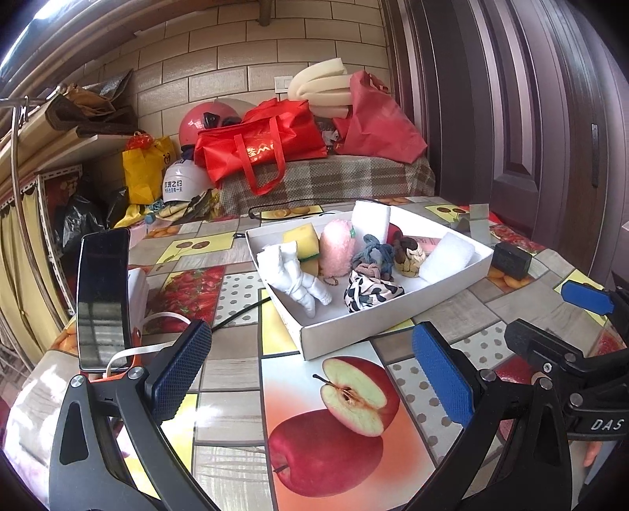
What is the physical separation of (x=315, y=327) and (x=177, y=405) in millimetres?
125

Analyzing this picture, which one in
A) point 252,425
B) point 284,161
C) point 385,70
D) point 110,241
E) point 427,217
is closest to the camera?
point 252,425

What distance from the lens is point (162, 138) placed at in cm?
75.9

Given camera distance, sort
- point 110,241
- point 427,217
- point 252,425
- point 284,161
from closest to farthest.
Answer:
point 252,425 < point 110,241 < point 427,217 < point 284,161

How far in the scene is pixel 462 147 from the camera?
0.708 meters

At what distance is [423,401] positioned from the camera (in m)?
0.146

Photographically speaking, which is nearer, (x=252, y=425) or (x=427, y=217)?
(x=252, y=425)

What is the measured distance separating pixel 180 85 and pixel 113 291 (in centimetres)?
104.2

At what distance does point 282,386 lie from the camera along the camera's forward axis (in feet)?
0.565

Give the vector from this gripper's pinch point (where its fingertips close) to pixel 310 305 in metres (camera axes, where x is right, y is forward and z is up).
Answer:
(-0.001, 0.105, -0.012)

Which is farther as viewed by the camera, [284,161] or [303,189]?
[303,189]

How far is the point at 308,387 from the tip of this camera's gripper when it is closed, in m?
0.079

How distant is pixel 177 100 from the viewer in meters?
0.779

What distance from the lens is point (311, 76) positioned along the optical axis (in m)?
0.640

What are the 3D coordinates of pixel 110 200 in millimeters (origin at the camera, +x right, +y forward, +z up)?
(-761, 666, 215)

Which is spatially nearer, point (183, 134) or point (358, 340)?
point (358, 340)

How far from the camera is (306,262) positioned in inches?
11.10

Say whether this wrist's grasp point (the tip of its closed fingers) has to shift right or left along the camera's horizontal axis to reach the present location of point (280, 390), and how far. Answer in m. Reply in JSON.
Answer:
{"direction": "left", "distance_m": 0.024}

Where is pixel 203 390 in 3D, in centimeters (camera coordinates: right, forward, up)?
(-8.9, 16.4, -11.0)

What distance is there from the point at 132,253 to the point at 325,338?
0.481 metres

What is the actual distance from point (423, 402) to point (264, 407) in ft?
0.392

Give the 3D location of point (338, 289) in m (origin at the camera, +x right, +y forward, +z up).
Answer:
(0.032, 0.285, -0.038)

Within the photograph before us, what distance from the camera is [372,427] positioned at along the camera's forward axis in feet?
0.439

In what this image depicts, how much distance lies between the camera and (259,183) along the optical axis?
0.688 m

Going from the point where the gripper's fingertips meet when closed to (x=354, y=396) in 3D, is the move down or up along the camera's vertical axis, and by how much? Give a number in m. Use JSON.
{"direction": "down", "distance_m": 0.070}

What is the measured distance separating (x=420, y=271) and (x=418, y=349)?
20.1 centimetres

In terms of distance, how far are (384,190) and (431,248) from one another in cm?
47.4
